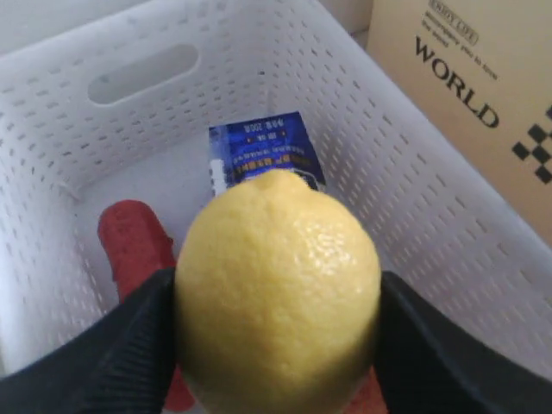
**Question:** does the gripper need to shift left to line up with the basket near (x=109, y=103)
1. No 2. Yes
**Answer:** 2.

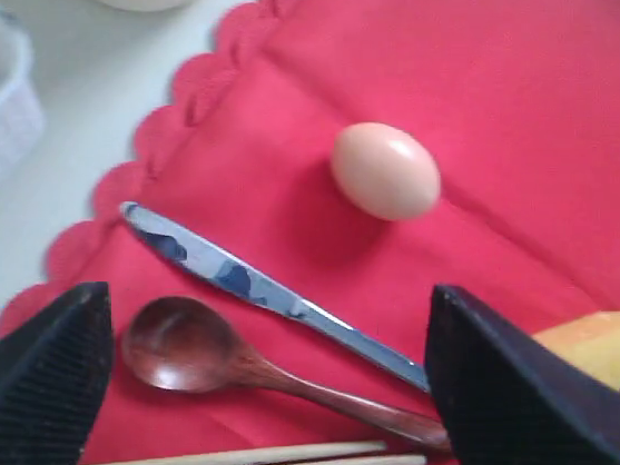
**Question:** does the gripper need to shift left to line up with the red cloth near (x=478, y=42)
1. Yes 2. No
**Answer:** 2.

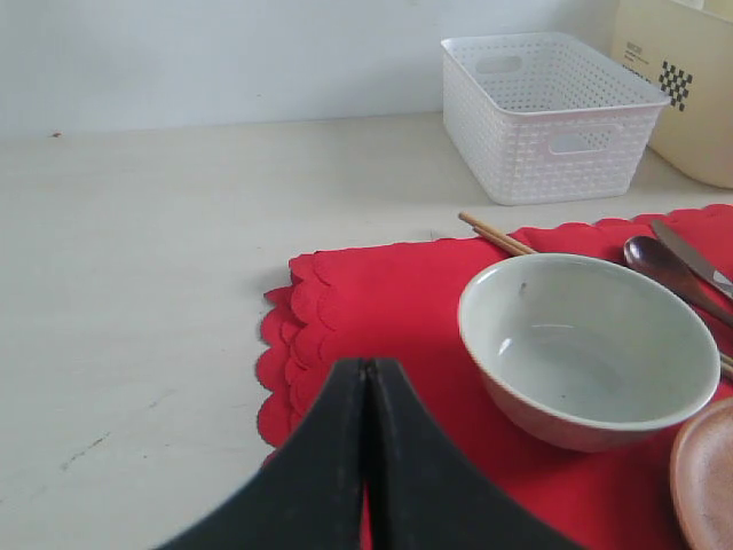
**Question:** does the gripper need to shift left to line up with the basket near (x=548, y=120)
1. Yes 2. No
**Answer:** 2.

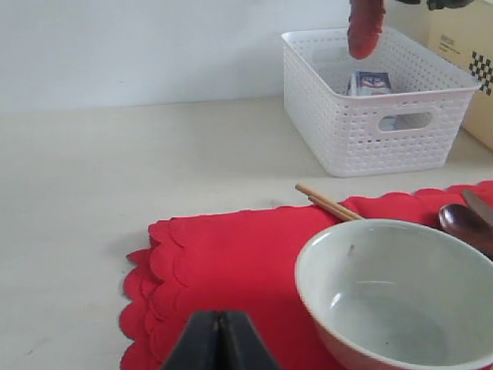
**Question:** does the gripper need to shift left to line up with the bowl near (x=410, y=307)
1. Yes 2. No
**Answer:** 2.

